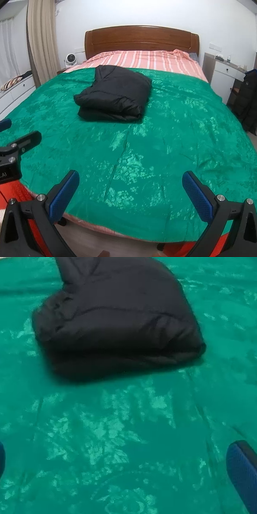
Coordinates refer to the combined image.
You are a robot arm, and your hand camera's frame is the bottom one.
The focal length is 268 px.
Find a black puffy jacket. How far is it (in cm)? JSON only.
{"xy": [116, 314], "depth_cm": 37.2}
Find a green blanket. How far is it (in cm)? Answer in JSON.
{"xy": [73, 468], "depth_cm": 28.6}
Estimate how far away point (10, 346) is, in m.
0.492
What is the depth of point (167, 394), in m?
0.361
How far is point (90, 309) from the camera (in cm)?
37.8
